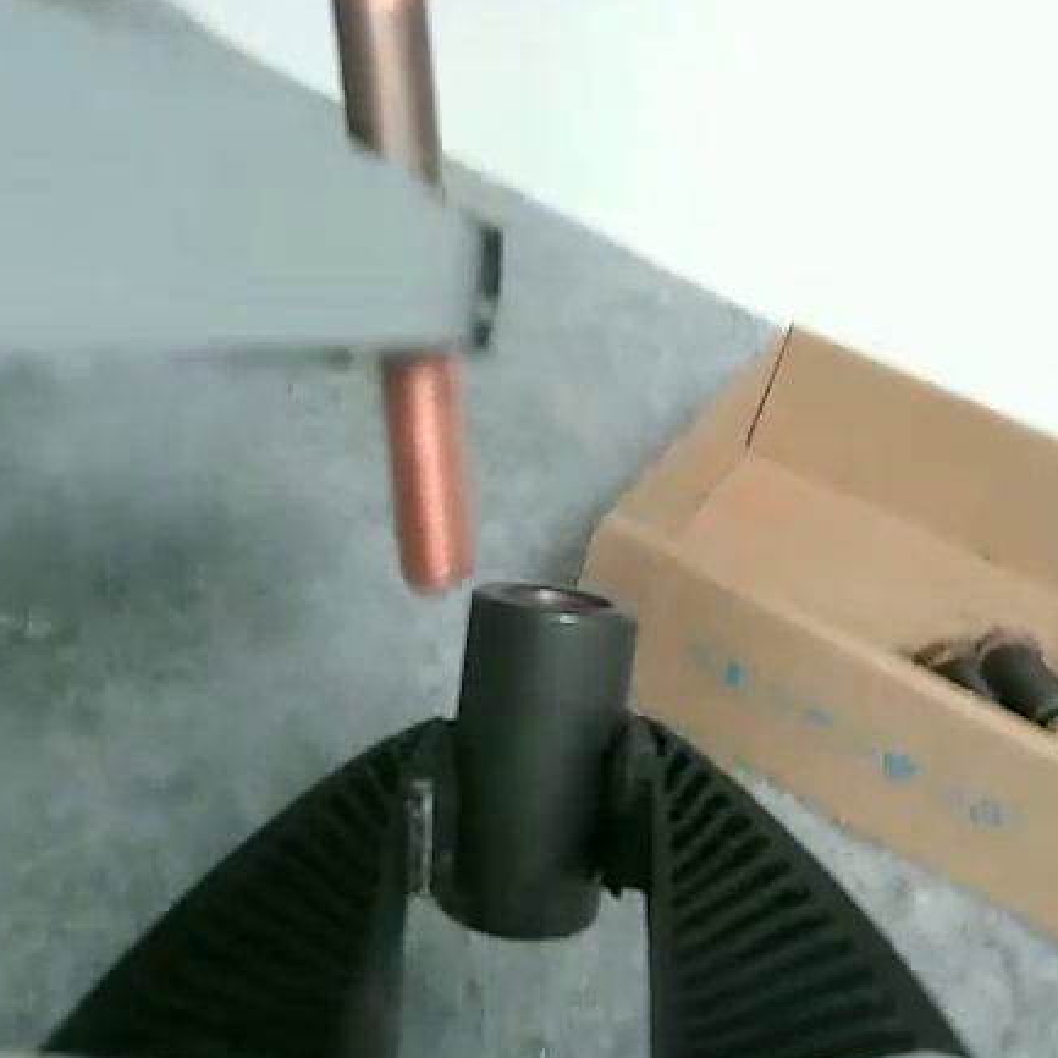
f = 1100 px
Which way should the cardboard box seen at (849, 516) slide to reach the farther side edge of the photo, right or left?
left

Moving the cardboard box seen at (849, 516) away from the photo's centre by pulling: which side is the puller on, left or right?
right

